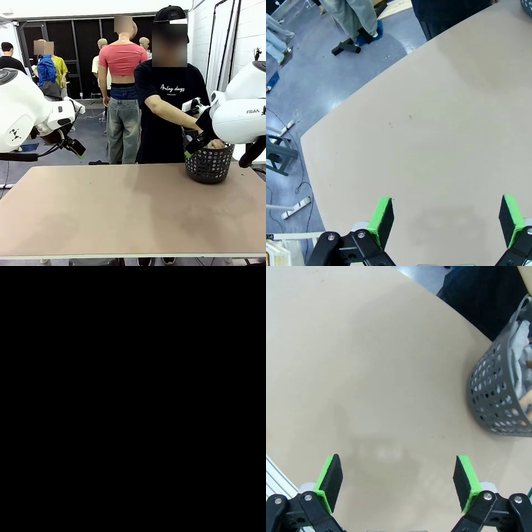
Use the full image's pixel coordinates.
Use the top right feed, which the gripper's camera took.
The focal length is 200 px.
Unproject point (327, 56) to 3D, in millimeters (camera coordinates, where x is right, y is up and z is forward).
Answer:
(-843, 894, 2144)

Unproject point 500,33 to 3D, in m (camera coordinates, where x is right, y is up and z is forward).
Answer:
(0.274, 0.276, 0.459)

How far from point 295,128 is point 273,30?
191.2 centimetres

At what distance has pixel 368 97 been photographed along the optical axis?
0.574 meters

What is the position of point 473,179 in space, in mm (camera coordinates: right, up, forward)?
(155, -97, 389)

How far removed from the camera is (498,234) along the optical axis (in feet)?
1.091

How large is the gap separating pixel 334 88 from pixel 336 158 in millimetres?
1523

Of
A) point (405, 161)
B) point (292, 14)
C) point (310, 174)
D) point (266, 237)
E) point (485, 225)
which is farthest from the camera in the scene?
point (292, 14)

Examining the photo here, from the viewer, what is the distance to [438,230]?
387mm

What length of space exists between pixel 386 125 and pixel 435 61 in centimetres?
21.6

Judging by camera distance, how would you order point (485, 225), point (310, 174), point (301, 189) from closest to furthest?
point (485, 225) → point (310, 174) → point (301, 189)

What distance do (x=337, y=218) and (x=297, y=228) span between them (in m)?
1.583

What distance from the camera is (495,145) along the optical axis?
1.282 feet

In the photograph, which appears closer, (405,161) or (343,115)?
(405,161)

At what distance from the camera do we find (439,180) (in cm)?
42.0

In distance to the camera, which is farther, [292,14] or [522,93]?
[292,14]

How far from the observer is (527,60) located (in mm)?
408

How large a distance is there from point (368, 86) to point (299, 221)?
5.582 feet

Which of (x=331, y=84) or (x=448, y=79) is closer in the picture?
(x=448, y=79)

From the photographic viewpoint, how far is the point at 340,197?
1.684 feet

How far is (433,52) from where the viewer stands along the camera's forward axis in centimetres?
52.7

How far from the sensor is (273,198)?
1908mm

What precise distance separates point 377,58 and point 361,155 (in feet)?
4.861
